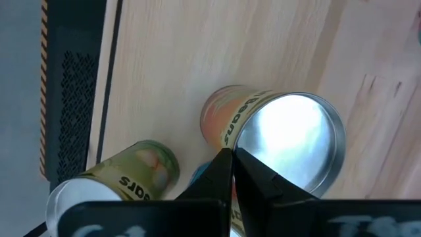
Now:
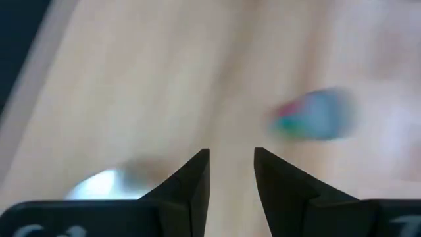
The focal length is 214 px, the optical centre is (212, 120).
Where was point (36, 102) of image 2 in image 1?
[125, 28]
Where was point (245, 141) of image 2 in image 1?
[371, 62]
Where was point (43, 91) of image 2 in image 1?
[129, 14]
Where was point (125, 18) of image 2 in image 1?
out of view
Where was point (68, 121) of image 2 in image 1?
[159, 47]
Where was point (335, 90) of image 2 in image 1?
out of view
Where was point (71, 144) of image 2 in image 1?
[165, 73]
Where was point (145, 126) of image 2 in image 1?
[246, 45]
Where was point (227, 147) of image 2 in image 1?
[345, 71]
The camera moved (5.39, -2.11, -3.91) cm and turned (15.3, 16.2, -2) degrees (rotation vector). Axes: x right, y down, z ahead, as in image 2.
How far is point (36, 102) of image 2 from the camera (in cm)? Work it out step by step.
Same point in image 1: (125, 28)
Lens distortion: small
With the camera's turn undone = (125, 28) rotated by (-15.3, -16.2, 2) degrees = (57, 77)
Disparity in y = 77 - 102 = -25 px
Pixels from centre = 77 - 120 = -43 px
Depth = (focal length · move down - pixels from centre · move ahead) / disparity = (214 · (-2.11) - (-43) · (-3.91)) / (-25) = (-451.54 - 168.13) / (-25) = -619.67 / (-25) = 24.8 cm
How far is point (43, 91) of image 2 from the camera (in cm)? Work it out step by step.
Same point in image 1: (129, 14)
Lens distortion: small
With the camera's turn undone = (129, 14) rotated by (-15.3, -16.2, 2) degrees = (65, 64)
Disparity in y = 64 - 91 = -27 px
Pixels from centre = 64 - 120 = -56 px
Depth = (focal length · move down - pixels from centre · move ahead) / disparity = (214 · (-2.11) - (-56) · (-3.91)) / (-27) = (-451.54 - 218.96) / (-27) = -670.5 / (-27) = 24.8 cm
